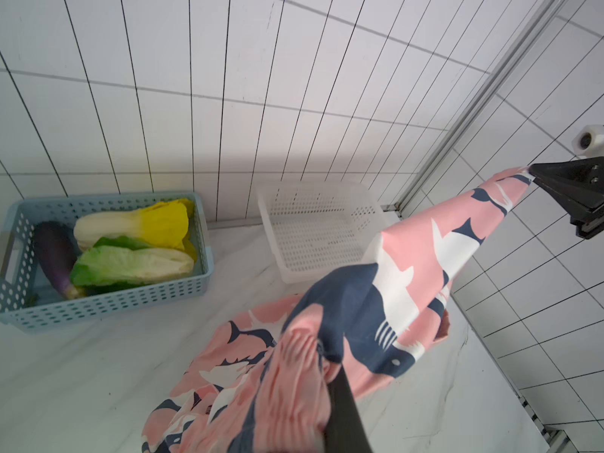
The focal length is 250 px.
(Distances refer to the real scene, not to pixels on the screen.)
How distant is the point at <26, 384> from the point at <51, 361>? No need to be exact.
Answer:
about 0.03 meters
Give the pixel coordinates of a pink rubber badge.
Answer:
can't see any pink rubber badge
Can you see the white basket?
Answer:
yes
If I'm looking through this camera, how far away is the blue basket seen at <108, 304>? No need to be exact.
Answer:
about 0.43 meters
